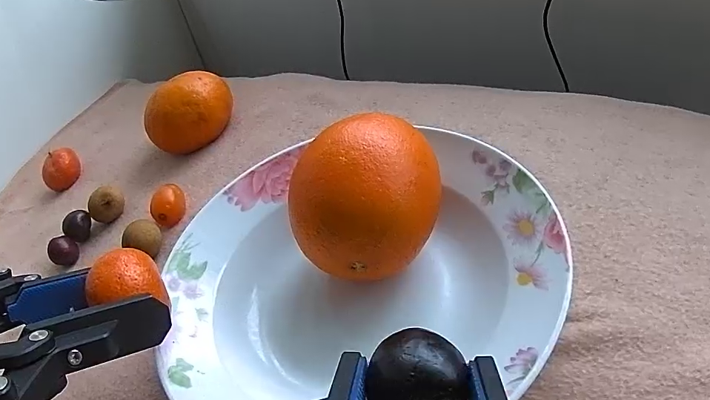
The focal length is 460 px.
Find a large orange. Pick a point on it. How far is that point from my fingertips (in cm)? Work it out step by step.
Where the fingertips would meet: at (416, 378), depth ~ 12.9 cm
Large orange: at (365, 187), depth ~ 16.5 cm
Forward = object depth - fingertip depth = 16.5 - 12.9 = 3.6 cm
Right of the fingertips ~ -1.8 cm
Down from the fingertips ~ -6.0 cm
Straight-line distance = sqrt(forward**2 + right**2 + down**2) = sqrt(3.6**2 + (-1.8)**2 + (-6.0)**2) = 7.2 cm
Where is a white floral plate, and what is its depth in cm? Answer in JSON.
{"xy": [262, 328], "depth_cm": 19.5}
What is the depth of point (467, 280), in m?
0.194
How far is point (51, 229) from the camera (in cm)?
28.8
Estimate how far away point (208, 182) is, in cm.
28.4
